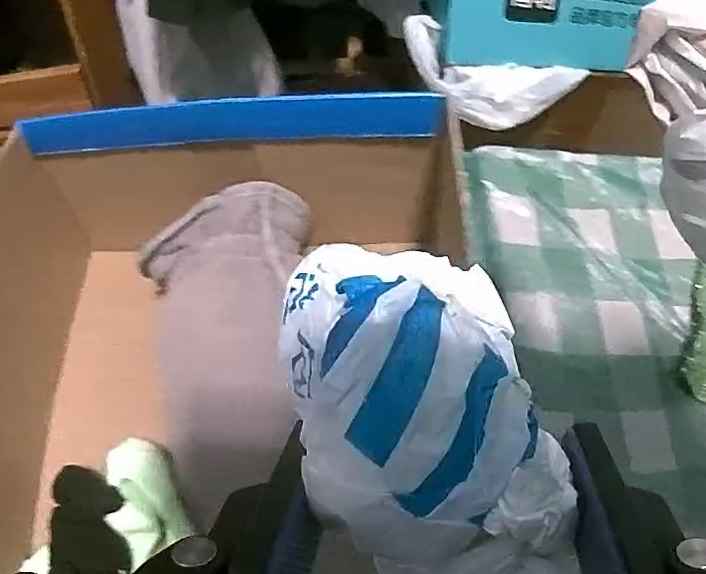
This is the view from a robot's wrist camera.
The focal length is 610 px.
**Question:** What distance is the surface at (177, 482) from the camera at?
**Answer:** Close to 25.5 centimetres.

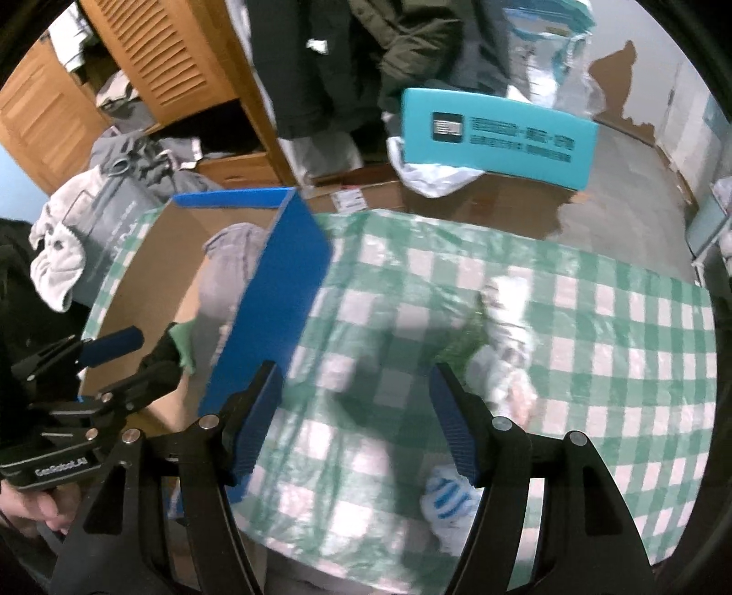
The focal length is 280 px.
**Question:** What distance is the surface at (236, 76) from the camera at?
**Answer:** Close to 51.0 centimetres.

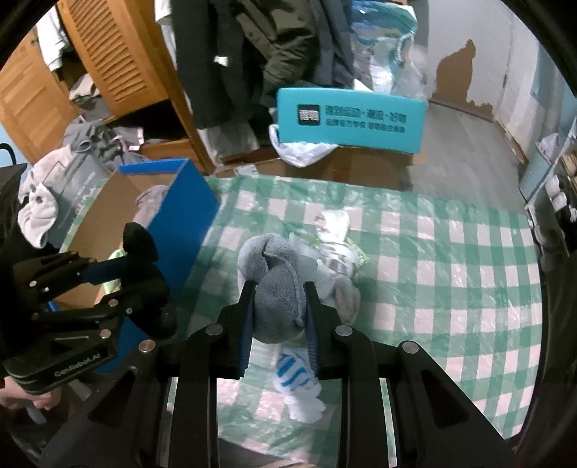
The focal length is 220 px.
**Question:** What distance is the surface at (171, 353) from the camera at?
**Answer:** Close to 6.7 centimetres.

